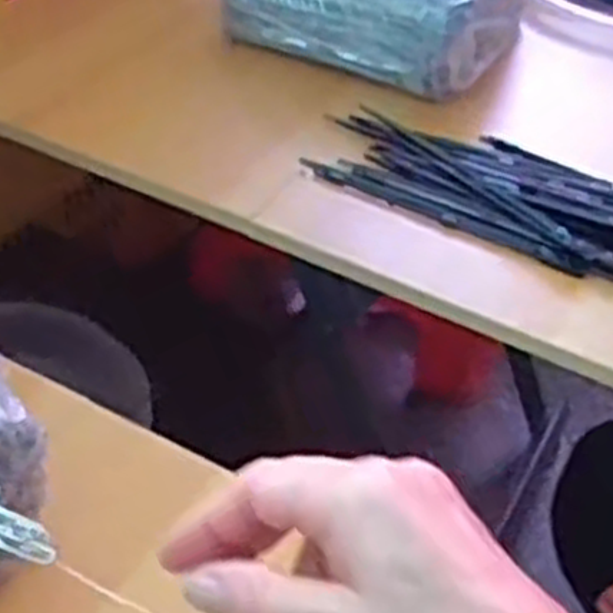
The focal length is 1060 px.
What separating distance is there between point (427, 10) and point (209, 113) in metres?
0.171

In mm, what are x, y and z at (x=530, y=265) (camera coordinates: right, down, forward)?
(131, -24, 619)

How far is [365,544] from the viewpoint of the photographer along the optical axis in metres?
0.294

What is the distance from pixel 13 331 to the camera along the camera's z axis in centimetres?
76.9

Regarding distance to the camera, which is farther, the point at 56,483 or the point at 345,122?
the point at 345,122

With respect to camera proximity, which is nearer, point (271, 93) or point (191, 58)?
point (271, 93)

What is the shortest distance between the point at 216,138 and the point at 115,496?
1.096 ft

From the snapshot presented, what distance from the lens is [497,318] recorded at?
58.0 centimetres

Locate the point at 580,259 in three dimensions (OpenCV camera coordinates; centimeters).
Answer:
(15.9, -2.7, 61.6)

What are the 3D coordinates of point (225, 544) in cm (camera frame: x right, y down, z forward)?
(-2.5, 7.5, 34.0)

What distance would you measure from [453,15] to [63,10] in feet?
1.223

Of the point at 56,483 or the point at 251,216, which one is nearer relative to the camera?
the point at 56,483

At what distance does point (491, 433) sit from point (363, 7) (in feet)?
2.081

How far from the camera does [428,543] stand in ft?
0.952

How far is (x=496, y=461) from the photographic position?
3.901 feet

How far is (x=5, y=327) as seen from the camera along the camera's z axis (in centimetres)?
77.2

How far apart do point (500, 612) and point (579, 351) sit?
30.4cm

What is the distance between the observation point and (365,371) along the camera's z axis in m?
1.286

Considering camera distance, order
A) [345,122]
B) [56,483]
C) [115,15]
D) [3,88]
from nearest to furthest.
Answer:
[56,483] → [345,122] → [3,88] → [115,15]

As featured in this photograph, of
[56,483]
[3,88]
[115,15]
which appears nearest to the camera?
[56,483]

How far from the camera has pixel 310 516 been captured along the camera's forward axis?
12.27 inches

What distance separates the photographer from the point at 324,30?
72.5 centimetres

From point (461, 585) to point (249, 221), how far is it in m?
0.371
